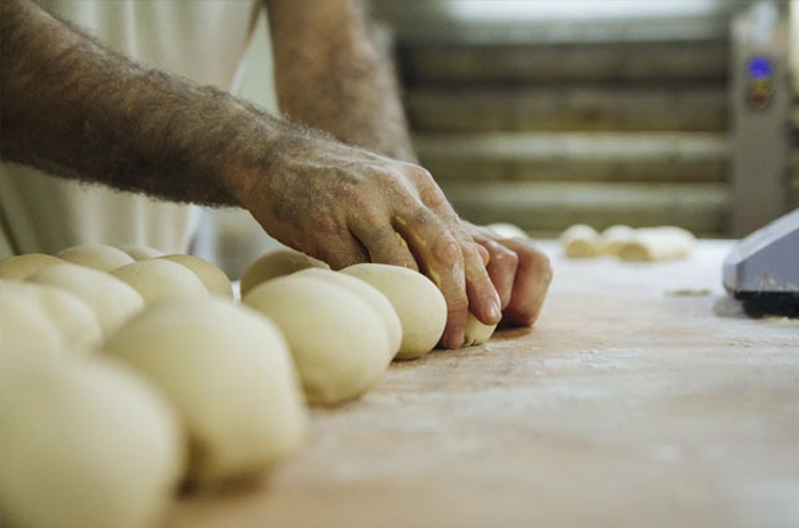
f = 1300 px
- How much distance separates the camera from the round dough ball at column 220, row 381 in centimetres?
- 53.0 cm
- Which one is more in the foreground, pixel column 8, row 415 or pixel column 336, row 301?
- Pixel column 8, row 415
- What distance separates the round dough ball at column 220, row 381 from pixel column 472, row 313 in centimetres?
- 26.7 cm
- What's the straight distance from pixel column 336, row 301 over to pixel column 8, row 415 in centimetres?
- 19.0 cm
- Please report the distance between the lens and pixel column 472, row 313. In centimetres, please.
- 77.1 cm
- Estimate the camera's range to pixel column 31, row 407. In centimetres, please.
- 49.0 cm
